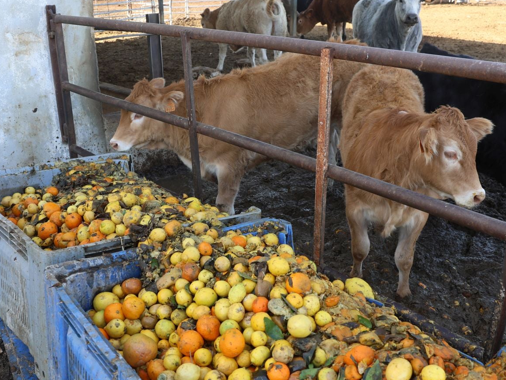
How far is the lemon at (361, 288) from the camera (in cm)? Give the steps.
Endpoints: (344, 285), (373, 291)
Real size ~ 12.9 cm
Apparent size = sqrt((373 - 344)**2 + (291 - 285)**2) = 30 px
Focal length ~ 580 px
Depth = focal length * real size / apparent size = 580 * 12.9 / 30 = 249.4 cm
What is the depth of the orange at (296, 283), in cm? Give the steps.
Endpoints: (285, 283), (310, 283)
Real size ~ 9.8 cm
Apparent size = 310 - 285 = 25 px
Depth = focal length * real size / apparent size = 580 * 9.8 / 25 = 227.4 cm
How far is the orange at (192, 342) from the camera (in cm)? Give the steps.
Endpoints: (177, 343), (204, 343)
Real size ~ 10.1 cm
Apparent size = 204 - 177 = 27 px
Depth = focal length * real size / apparent size = 580 * 10.1 / 27 = 217.0 cm
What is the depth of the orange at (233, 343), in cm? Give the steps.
Endpoints: (232, 328), (232, 357)
Real size ~ 10.6 cm
Apparent size = 357 - 328 = 29 px
Depth = focal length * real size / apparent size = 580 * 10.6 / 29 = 212.0 cm
